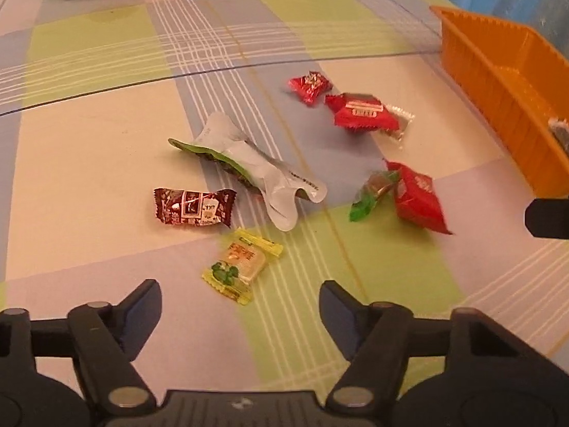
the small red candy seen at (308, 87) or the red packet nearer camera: the red packet
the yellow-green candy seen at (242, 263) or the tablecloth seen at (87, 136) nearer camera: the yellow-green candy
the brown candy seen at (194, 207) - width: 22 millimetres
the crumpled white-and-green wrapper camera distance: 254 millimetres
